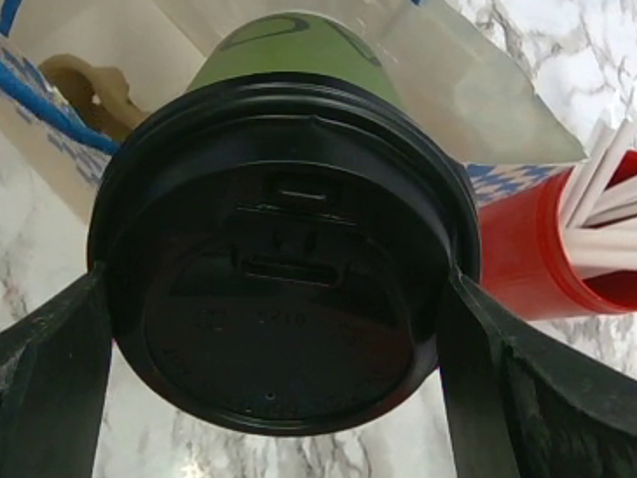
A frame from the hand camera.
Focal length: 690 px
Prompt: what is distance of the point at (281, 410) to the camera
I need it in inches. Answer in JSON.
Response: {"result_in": 6.4}

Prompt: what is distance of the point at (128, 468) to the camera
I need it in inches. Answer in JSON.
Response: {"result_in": 18.5}

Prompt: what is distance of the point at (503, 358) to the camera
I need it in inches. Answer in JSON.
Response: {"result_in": 4.0}

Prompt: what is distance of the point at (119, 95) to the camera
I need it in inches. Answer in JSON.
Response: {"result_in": 17.4}

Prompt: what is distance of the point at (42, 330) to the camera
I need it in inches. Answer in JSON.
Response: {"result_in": 4.3}

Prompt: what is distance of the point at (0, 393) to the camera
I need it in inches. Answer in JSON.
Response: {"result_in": 3.6}

